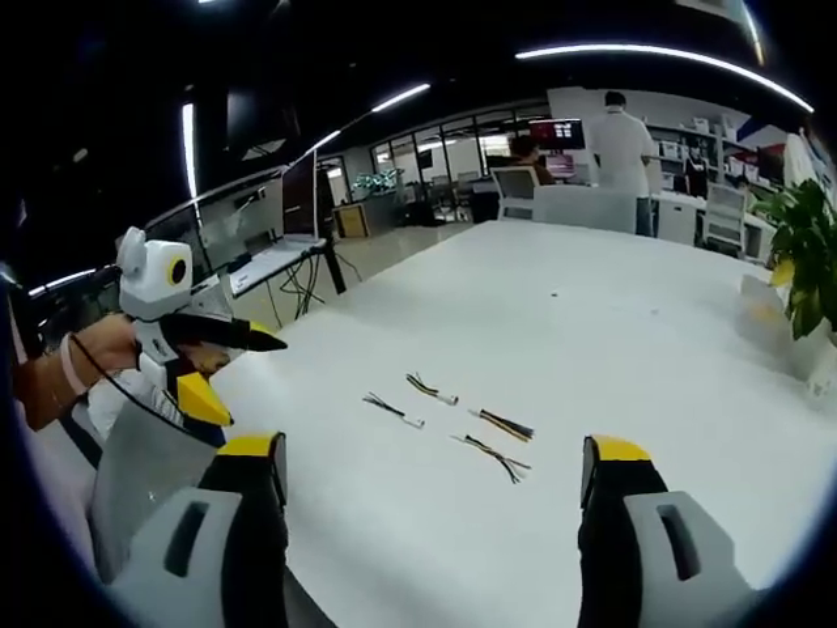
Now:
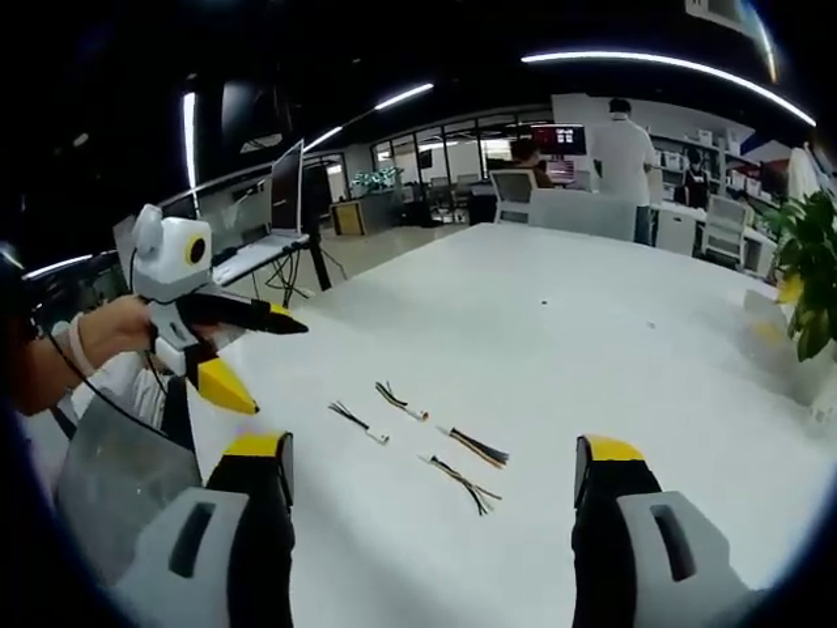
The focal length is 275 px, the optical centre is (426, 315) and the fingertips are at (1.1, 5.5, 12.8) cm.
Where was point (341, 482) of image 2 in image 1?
[377, 466]
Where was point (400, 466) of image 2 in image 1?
[435, 447]
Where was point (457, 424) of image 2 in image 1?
[485, 407]
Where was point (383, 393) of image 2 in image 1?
[414, 382]
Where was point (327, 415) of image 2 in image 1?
[363, 406]
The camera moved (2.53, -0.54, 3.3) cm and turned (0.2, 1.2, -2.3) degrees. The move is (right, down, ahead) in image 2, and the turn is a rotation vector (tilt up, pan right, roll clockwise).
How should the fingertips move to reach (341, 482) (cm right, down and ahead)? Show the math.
Match in image 1: (377, 466)
Lens distortion: too large to triangulate
Depth by eye ≈ 22.8 cm
Right of the camera ≈ -8.5 cm
Down from the camera ≈ 16.7 cm
Offset = (right, down, depth) - fingertips = (-8.5, 16.7, 22.8) - (1.1, 5.5, 12.8) = (-9.6, 11.2, 10.0) cm
Between the fingers? no
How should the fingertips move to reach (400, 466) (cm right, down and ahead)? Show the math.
Match in image 1: (435, 447)
Lens distortion: too large to triangulate
Depth by eye ≈ 24.3 cm
Right of the camera ≈ -2.6 cm
Down from the camera ≈ 15.1 cm
Offset = (right, down, depth) - fingertips = (-2.6, 15.1, 24.3) - (1.1, 5.5, 12.8) = (-3.7, 9.6, 11.5) cm
Between the fingers? no
